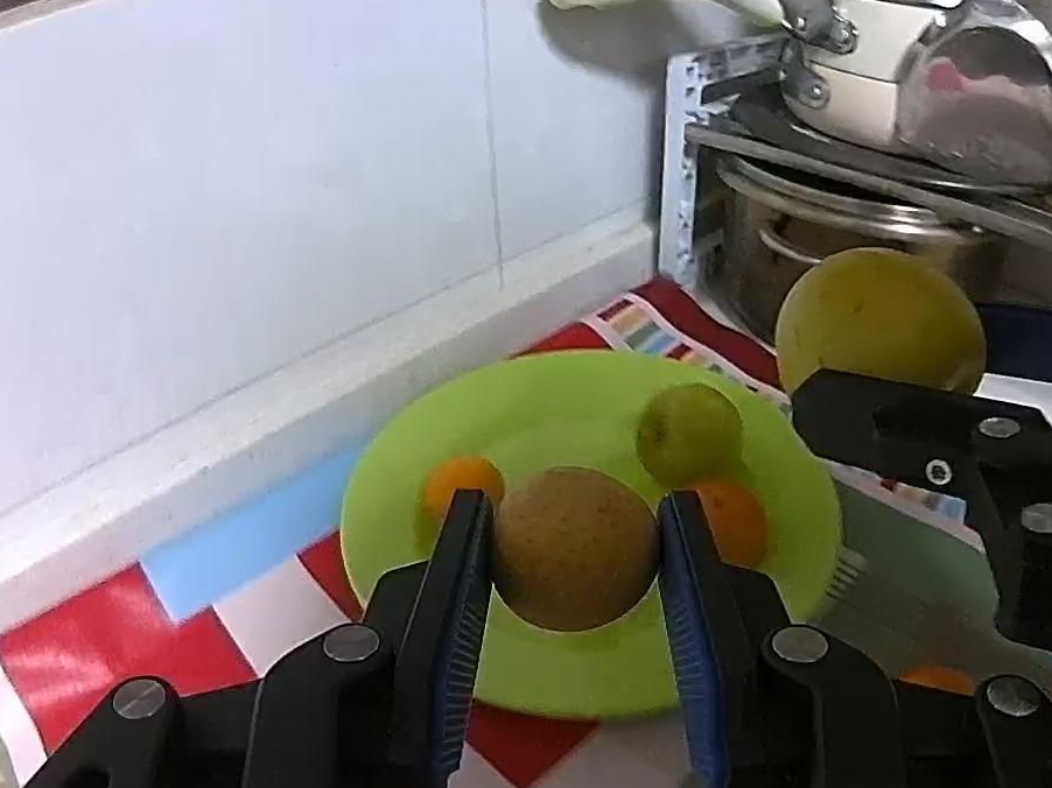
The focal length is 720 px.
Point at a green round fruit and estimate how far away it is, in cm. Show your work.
Position in the image: (691, 431)
Edge pixels: (634, 443), (743, 428)
Size in the image = sqrt((743 - 634)^2 + (443 - 428)^2) = 110 px
Real size: about 5.0 cm
Distance = focal length * real size / size in the image = 720 * 5.0 / 110 = 32.7 cm
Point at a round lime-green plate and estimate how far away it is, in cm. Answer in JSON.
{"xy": [397, 487], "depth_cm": 32.1}
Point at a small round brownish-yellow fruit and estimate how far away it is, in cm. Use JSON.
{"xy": [577, 548], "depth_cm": 10.2}
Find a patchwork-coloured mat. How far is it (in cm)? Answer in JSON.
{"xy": [93, 639], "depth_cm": 23.7}
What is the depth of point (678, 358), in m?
0.426
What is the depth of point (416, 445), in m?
0.343
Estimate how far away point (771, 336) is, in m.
0.440
